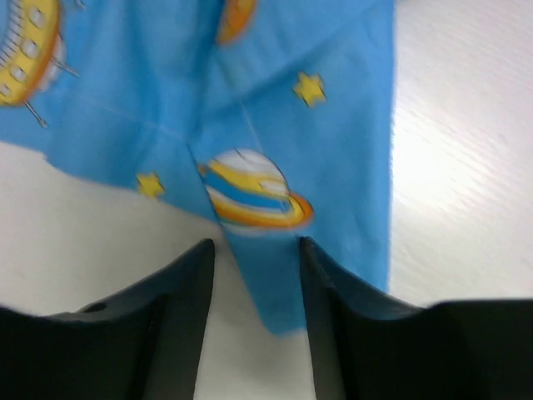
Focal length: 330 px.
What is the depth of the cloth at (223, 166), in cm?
14.7
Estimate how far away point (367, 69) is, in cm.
13.6
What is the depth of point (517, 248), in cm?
15.3
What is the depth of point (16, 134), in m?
0.147
